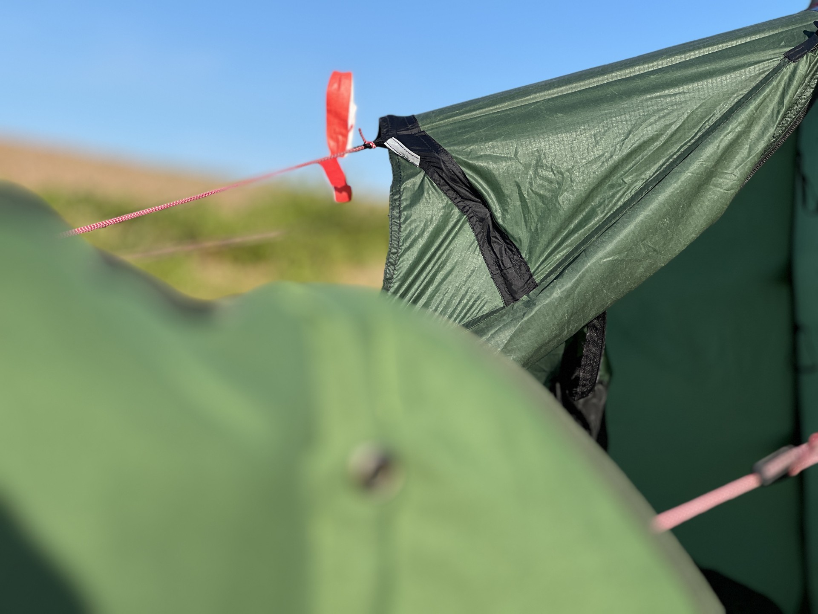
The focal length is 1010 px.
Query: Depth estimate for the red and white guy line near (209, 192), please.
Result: 1019 mm
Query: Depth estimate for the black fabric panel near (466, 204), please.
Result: 988 mm
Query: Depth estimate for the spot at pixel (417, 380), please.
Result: 519 mm
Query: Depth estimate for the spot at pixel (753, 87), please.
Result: 978 mm
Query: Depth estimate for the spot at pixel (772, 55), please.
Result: 984 mm
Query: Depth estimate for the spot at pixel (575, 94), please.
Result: 1002 mm
